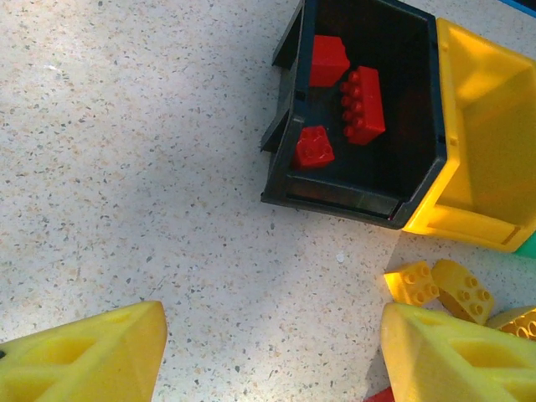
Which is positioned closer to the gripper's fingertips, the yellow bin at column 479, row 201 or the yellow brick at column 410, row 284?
yellow brick

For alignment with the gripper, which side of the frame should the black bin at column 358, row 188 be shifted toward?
left

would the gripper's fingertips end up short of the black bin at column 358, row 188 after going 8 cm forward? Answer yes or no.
Yes.

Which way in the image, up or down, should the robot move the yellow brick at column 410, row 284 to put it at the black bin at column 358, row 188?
up

